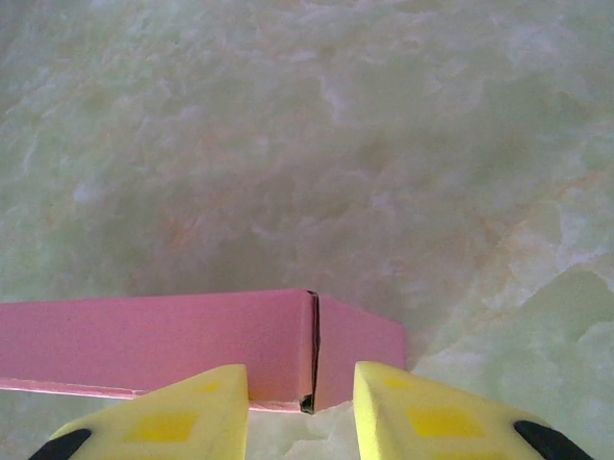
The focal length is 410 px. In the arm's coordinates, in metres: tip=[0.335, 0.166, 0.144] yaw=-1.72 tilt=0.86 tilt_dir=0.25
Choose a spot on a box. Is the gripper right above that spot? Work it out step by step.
Box: at (167, 338)
Spot straight below the gripper: (301, 383)
Gap right in the image ≈ -0.039 m
Gap up in the image ≈ 0.011 m
Image right, in the arm's axes = (cos(yaw), sin(yaw)) = (cos(-1.72), sin(-1.72)) = (-0.149, -0.989)
Image up, in the arm's axes = (-sin(yaw), cos(yaw)) = (0.989, -0.149)
Move = gap right · image right + gap up · image up = -0.039 · (-0.149, -0.989) + 0.011 · (0.989, -0.149) = (0.017, 0.037) m
New position = tip + move = (0.335, 0.166) + (0.017, 0.037) = (0.352, 0.203) m
Distance to move = √(0.017² + 0.037²) = 0.041 m
Lined up (within 0.02 m)? 0.041 ≥ 0.02, so no
